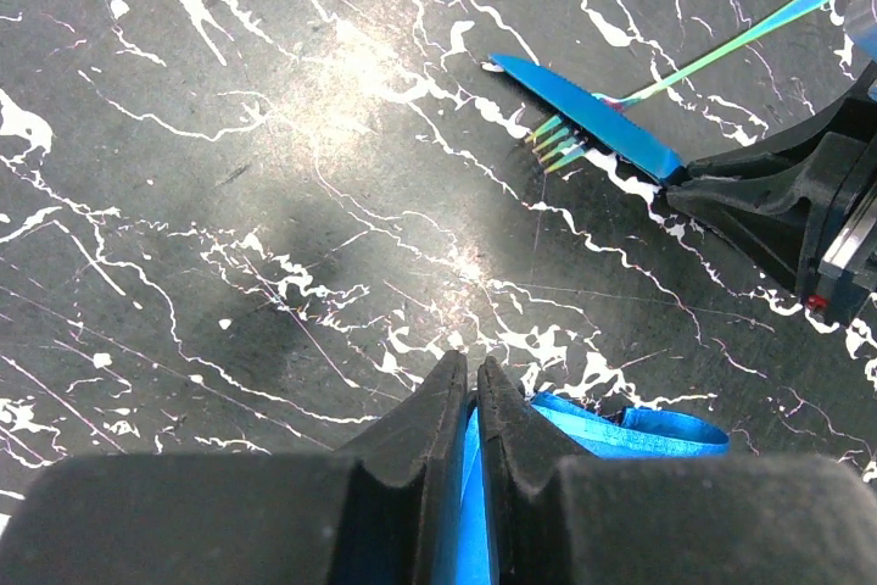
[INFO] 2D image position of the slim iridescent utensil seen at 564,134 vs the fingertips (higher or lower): Higher.
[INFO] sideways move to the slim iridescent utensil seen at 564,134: 0.045 metres to the right.
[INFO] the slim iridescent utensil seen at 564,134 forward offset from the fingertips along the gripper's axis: 0.144 metres.
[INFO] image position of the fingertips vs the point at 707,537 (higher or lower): Higher.
